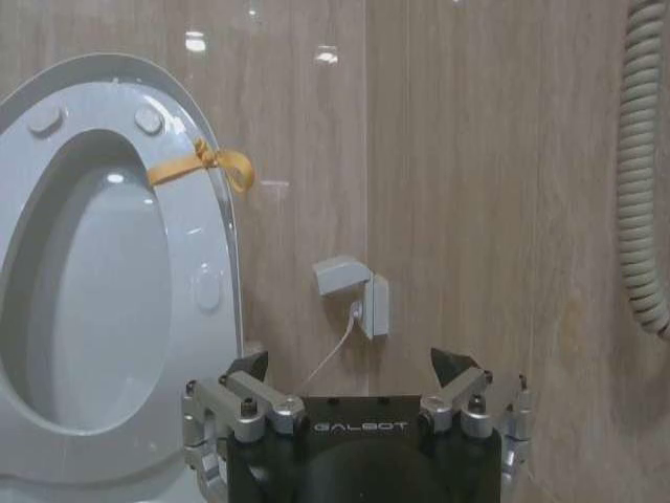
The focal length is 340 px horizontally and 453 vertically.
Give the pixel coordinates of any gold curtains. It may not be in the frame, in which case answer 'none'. none
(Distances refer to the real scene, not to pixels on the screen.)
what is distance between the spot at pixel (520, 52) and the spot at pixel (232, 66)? Approximately 62.5 cm.
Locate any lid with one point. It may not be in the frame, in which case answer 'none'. (99, 293)
